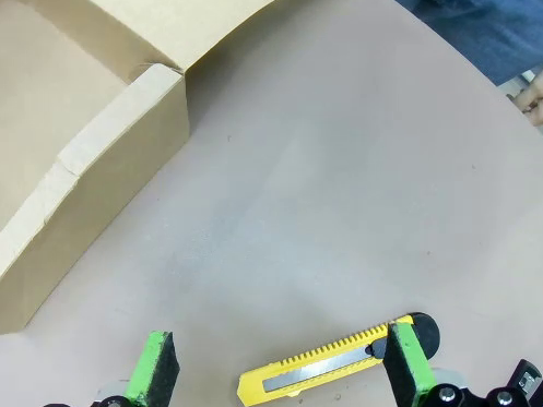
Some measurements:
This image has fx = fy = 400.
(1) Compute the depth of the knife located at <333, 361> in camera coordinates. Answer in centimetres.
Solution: It's roughly 24.8 cm from the lens.
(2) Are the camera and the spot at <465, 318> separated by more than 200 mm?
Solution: yes
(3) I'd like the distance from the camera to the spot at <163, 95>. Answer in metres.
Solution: Close to 0.183 m.
